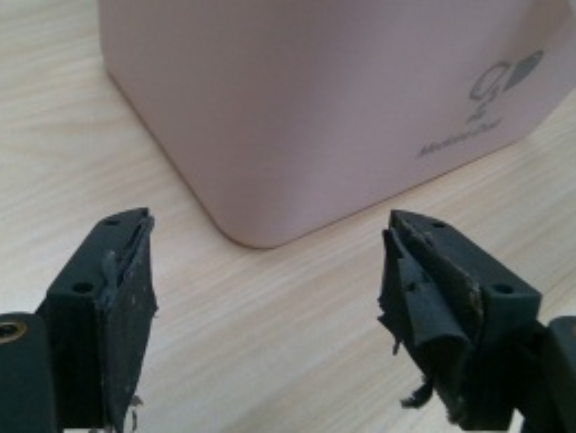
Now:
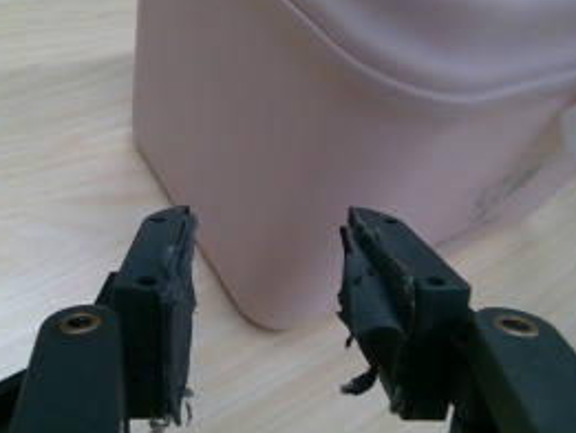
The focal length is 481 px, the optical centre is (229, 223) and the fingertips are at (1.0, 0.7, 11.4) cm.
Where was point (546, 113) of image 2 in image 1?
out of view
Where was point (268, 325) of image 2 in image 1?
[252, 244]
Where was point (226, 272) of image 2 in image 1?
[204, 193]
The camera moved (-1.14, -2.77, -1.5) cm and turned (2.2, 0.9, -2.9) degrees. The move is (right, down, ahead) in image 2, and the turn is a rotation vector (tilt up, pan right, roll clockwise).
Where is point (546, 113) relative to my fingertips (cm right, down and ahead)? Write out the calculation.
Match in image 1: out of view, so can't triangulate
Depth by eye ≈ 15.5 cm
Right of the camera = (x - centre x) · depth / focal length = (546 - 229) · 15.5 / 481 = 10.2 cm
Down from the camera = (y - centre y) · depth / focal length = (113 - 223) · 15.5 / 481 = -3.5 cm
From the fingertips = (right, down, depth) - fingertips = (10.2, -3.5, 15.5) - (1.0, 0.7, 11.4) = (9.2, -4.2, 4.1) cm
Would closing now pinch that exact spot? no
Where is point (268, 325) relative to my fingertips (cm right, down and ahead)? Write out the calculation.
Match in image 1: (252, 244)
Lens distortion: small
Corrected for the turn = (252, 244) rotated by (-2.2, -0.9, 2.9) degrees = (243, 263)
Disparity in y = 263 - 325 = -62 px
Pixels from centre = 263 - 223 = 40 px
Depth = (focal length · move down - pixels from centre · move ahead) / disparity = (481 · (-2.77) - 40 · (-1.5)) / (-62) = (-1332.37 - (-60)) / (-62) = -1272.37 / (-62) = 20.5 cm
Right of the camera = (x - centre x) · depth / focal length = (268 - 229) · 20.5 / 481 = 1.7 cm
Down from the camera = (y - centre y) · depth / focal length = (325 - 223) · 20.5 / 481 = 4.3 cm
From the fingertips = (right, down, depth) - fingertips = (1.7, 4.3, 20.5) - (1.0, 0.7, 11.4) = (0.7, 3.6, 9.1) cm
Would closing now pinch that exact spot? no
